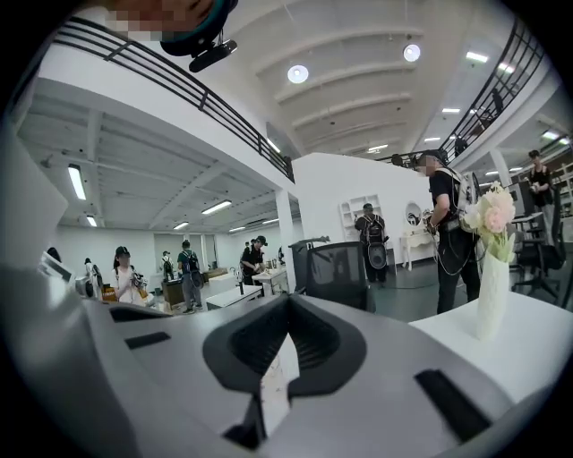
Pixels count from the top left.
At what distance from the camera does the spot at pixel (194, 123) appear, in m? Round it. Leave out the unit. 1.23
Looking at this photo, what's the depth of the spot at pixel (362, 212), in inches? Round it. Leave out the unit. 129
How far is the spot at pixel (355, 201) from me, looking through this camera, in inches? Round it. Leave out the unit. 132
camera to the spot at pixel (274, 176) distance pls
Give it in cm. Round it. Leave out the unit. 301
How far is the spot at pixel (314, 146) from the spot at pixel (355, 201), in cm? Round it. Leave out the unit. 558
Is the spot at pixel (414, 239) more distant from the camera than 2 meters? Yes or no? yes
